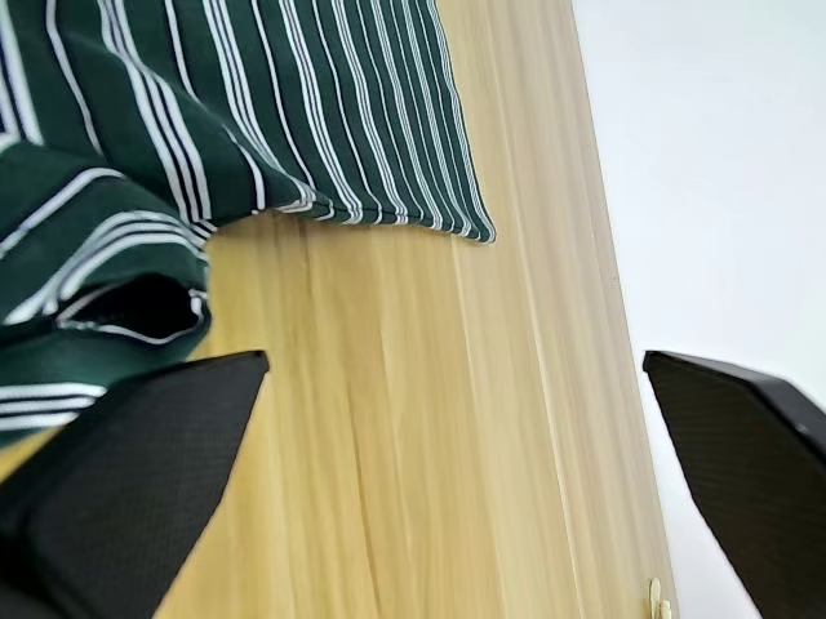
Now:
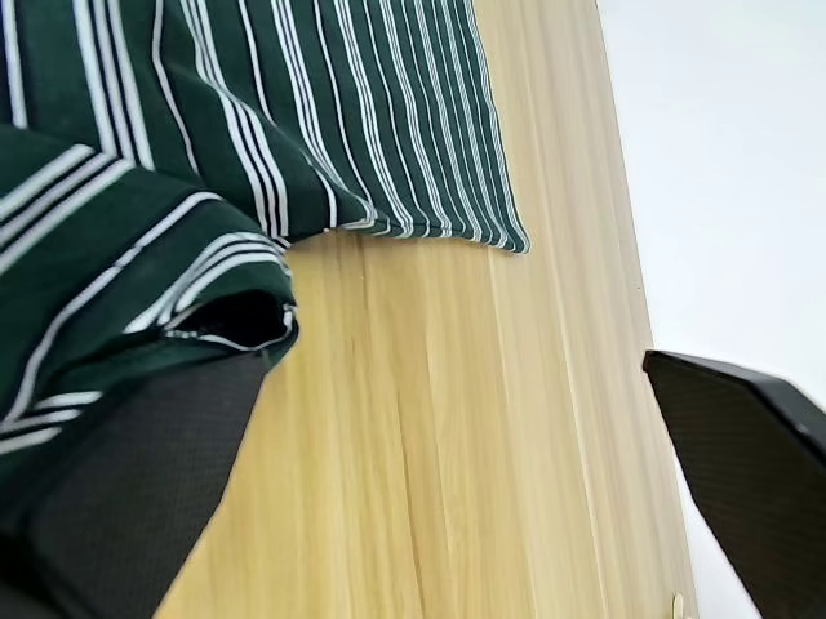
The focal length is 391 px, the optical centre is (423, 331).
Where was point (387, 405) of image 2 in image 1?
[336, 399]
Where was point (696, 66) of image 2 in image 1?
[663, 54]
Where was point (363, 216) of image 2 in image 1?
[297, 197]
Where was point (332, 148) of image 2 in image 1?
[267, 128]
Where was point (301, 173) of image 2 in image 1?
[222, 150]
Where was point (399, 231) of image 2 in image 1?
[345, 216]
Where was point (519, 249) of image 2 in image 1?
[485, 238]
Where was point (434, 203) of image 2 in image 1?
[388, 188]
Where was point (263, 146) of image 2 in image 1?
[178, 121]
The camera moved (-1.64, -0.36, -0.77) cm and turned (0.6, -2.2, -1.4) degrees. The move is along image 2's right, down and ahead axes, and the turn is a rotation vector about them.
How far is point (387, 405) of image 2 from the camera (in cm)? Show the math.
Same point in image 1: (336, 399)
Lens distortion: small
With the camera's turn undone = (336, 399) rotated by (-0.6, 2.2, 1.4) degrees = (350, 401)
Parallax in x = 350 - 387 = -37 px
Pixels from centre = 350 - 423 = -73 px
Depth = (focal length · move right - pixels from centre · move ahead) / parallax = (391 · (-1.64) - (-73) · (-0.77)) / (-37) = (-641.24 - 56.21) / (-37) = -697.45 / (-37) = 18.9 cm
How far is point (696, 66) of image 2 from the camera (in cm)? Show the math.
Same point in image 1: (663, 54)
Lens distortion: small
With the camera's turn undone = (663, 54) rotated by (-0.6, 2.2, 1.4) degrees = (689, 59)
Parallax in x = 689 - 696 = -7 px, too small to triangulate
Depth by eye ≈ 59.6 cm
